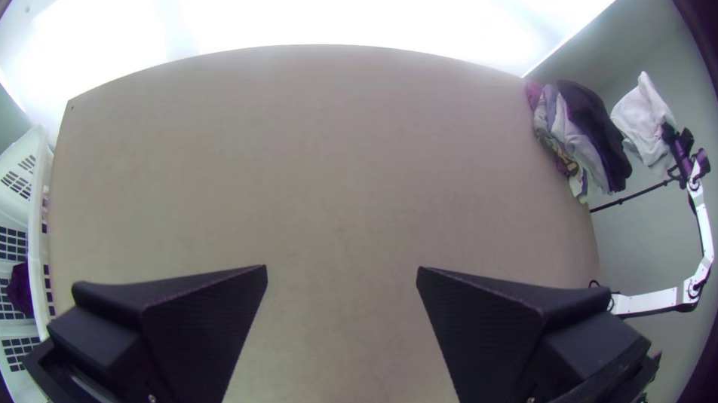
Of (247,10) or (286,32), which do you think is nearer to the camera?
(247,10)

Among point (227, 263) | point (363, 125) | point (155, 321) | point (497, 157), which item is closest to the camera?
point (155, 321)

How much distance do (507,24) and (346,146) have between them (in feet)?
2.602

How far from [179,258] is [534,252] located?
22.25 inches

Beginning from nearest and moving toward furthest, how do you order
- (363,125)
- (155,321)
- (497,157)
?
(155,321)
(363,125)
(497,157)

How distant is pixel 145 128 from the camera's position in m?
0.248

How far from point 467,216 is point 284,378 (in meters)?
0.332

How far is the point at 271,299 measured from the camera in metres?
0.252

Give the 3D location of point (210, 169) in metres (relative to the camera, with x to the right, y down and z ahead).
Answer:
(-0.172, -0.038, 0.268)

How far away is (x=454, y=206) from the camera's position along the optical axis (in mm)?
367

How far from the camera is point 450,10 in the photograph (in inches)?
22.23

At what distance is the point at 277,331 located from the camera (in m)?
0.244

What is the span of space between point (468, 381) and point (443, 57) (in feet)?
1.901

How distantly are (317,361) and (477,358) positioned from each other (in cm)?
24.0

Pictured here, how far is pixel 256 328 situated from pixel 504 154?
0.504m

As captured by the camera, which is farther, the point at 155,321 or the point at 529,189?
the point at 529,189

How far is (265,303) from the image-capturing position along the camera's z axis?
0.815 ft

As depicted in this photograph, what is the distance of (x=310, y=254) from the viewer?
11.04 inches

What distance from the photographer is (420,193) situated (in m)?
0.352

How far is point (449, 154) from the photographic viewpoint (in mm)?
394

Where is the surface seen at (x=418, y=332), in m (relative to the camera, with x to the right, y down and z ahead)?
(0.077, 0.165, 0.294)

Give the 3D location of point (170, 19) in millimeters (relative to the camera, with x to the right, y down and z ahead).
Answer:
(-403, -410, 349)
